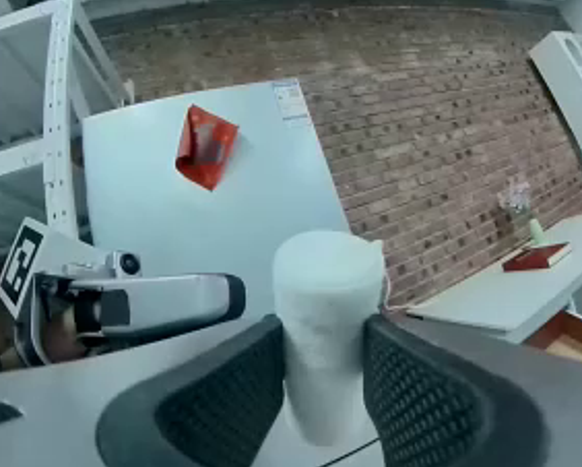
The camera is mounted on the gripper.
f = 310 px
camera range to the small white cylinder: 8.2 cm
